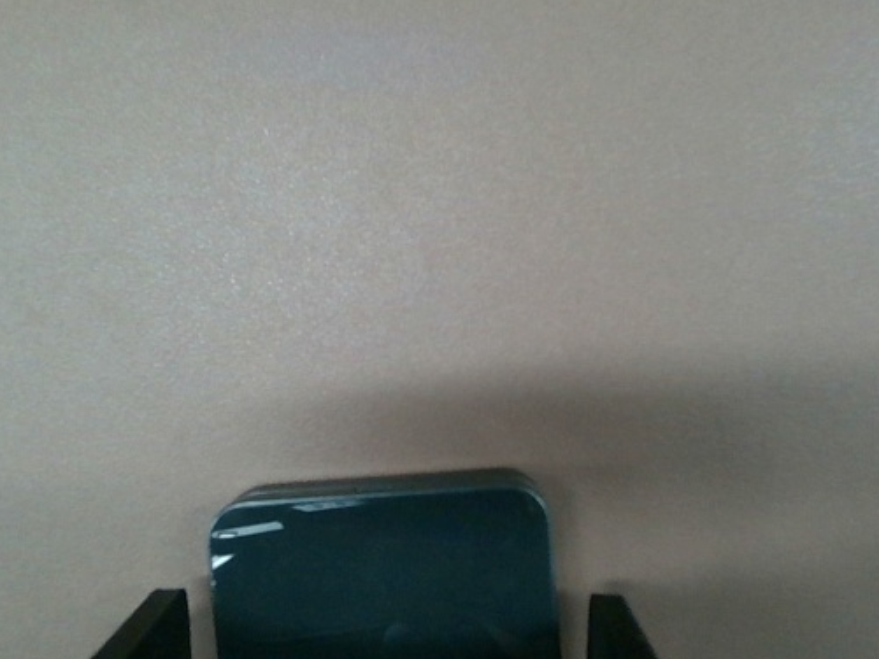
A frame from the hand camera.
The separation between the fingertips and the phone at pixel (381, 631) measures 0.9 in.
